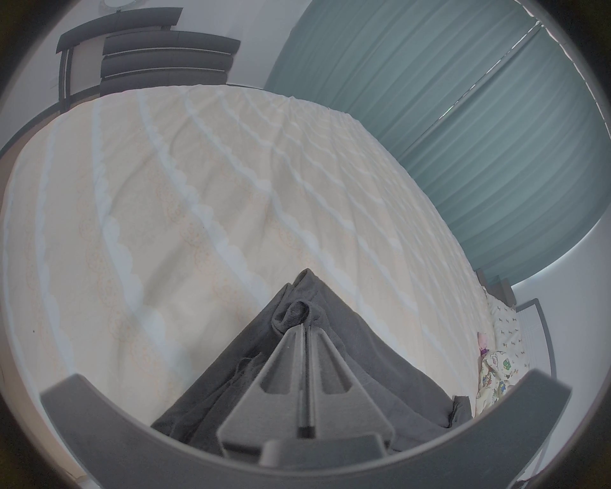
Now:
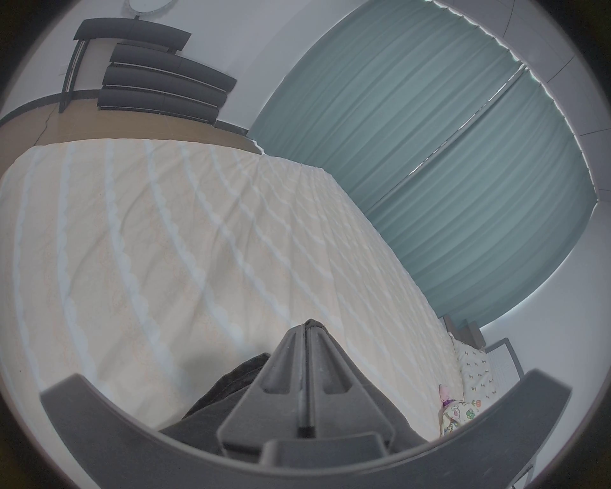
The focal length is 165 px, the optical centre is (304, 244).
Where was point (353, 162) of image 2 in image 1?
[379, 107]
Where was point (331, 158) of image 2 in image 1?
[355, 106]
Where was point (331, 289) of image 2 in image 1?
[385, 213]
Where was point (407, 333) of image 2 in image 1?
[451, 273]
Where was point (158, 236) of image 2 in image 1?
[212, 155]
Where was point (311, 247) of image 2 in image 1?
[359, 176]
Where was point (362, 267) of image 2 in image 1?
[406, 203]
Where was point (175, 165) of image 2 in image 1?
[212, 102]
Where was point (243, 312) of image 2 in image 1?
[313, 221]
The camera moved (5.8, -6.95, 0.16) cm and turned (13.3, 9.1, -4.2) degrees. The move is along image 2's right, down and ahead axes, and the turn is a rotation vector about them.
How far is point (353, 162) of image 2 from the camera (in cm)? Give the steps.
Match in image 1: (379, 107)
Lens distortion: too large to triangulate
Depth ≈ 134.9 cm
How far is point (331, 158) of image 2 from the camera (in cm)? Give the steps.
Match in image 1: (355, 106)
Lens distortion: too large to triangulate
Depth ≈ 144.0 cm
